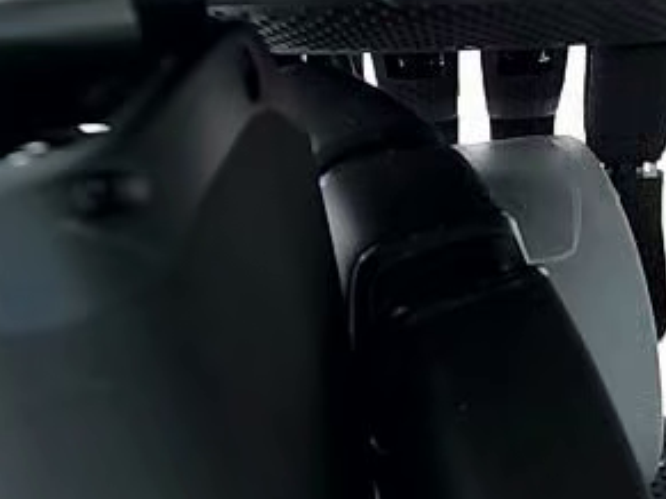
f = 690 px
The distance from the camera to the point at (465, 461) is 3 inches.
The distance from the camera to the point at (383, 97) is 4 inches.
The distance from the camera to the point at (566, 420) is 3 inches.
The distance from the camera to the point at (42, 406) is 2 inches.
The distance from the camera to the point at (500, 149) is 4 inches.
